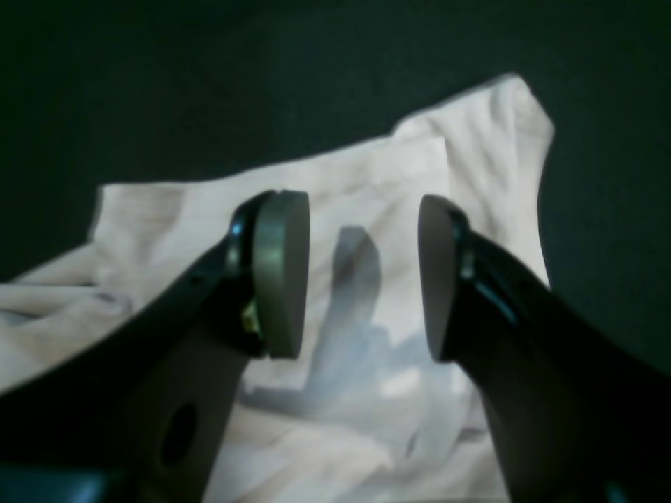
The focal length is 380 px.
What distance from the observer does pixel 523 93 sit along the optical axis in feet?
0.553

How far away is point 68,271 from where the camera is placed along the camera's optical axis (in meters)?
0.225

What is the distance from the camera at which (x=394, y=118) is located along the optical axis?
0.597 feet

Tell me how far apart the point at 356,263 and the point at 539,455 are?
0.445ft

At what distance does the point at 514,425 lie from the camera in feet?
0.226

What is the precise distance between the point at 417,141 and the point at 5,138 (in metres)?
0.228

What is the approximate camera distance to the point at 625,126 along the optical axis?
0.536ft

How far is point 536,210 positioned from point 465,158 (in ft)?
0.136

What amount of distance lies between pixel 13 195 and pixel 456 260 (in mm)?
259

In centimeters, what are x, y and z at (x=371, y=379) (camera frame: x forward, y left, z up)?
(19.6, -1.9, -6.6)

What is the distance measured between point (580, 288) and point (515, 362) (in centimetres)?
13.8

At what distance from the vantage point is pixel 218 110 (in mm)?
199

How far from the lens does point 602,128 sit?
16.5cm

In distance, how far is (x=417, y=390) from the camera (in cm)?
19.1

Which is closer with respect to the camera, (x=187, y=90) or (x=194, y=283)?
(x=194, y=283)

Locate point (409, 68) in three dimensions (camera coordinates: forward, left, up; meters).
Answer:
(0.178, -0.035, 0.086)

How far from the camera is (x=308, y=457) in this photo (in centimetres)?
20.3

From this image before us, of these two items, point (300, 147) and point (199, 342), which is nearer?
point (199, 342)

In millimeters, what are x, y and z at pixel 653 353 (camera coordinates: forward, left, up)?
(174, -153, -49)

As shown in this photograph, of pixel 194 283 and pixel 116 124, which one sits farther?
pixel 116 124

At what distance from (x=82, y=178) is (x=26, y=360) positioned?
0.350ft
